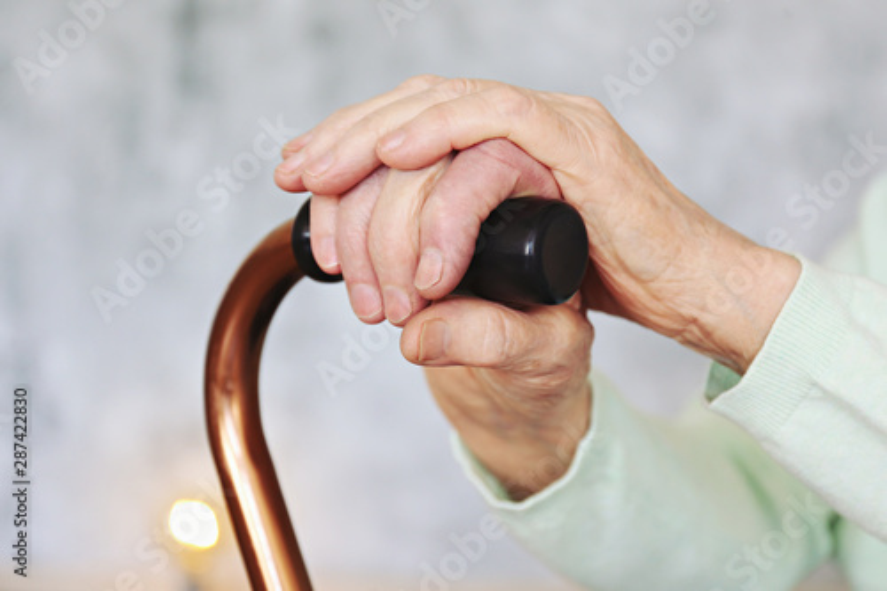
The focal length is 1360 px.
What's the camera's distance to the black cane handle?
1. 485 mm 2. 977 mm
1. 485 mm
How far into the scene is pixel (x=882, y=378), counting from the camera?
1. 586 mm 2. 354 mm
1. 586 mm
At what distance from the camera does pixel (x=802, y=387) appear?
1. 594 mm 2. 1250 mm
1. 594 mm
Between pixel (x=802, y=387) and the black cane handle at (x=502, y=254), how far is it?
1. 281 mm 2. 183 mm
2. 183 mm
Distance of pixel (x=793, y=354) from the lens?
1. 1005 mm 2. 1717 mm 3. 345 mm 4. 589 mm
4. 589 mm
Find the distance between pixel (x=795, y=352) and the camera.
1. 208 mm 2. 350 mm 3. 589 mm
3. 589 mm
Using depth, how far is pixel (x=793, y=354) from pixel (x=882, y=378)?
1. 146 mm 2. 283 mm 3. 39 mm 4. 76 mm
3. 39 mm
